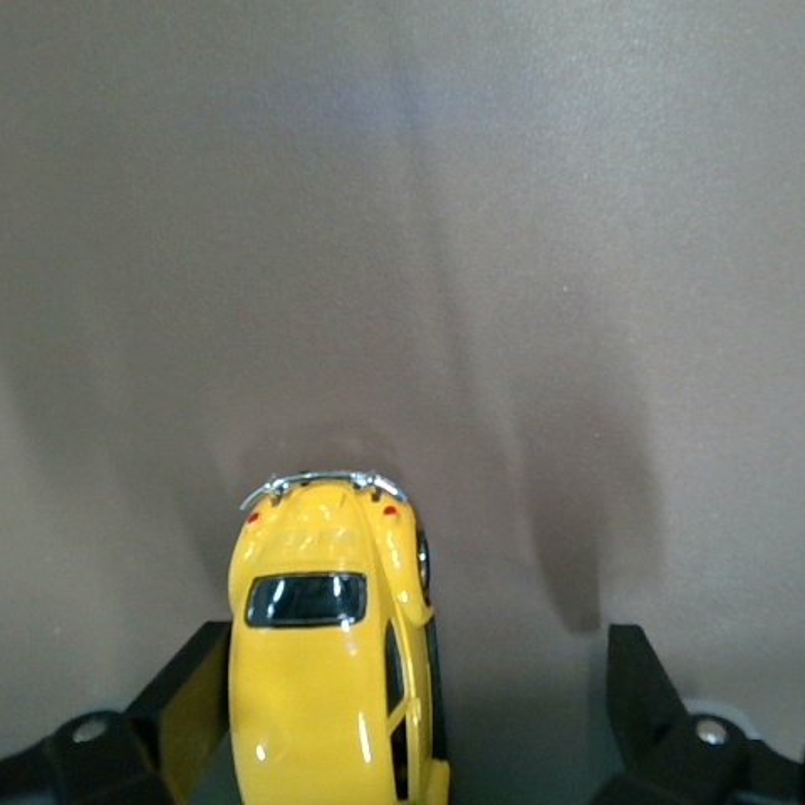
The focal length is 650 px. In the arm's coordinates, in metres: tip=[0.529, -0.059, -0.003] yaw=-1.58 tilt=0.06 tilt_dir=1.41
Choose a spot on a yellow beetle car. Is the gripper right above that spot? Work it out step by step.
Yellow beetle car: at (332, 666)
Spot straight below the gripper: (430, 641)
Gap right in the image: about -0.016 m
Gap up in the image: about 0.010 m, after correcting for the viewing angle (in raw pixels, the point is below the landing spot)
Image right, in the arm's axes = (cos(yaw), sin(yaw)) = (cos(-1.58), sin(-1.58)) = (-0.009, -1.000)
Image up, in the arm's axes = (-sin(yaw), cos(yaw)) = (1.000, -0.009)
Move = gap right * image right + gap up * image up = -0.016 * (-0.009, -1.000) + 0.010 * (1.000, -0.009) = (0.010, 0.016) m
Target = tip + move = (0.529, -0.059) + (0.010, 0.016) = (0.539, -0.043) m
Distance to move = sqrt(0.010^2 + 0.016^2) = 0.019 m
Lined up (within 0.02 m)? 0.019 < 0.02, so yes
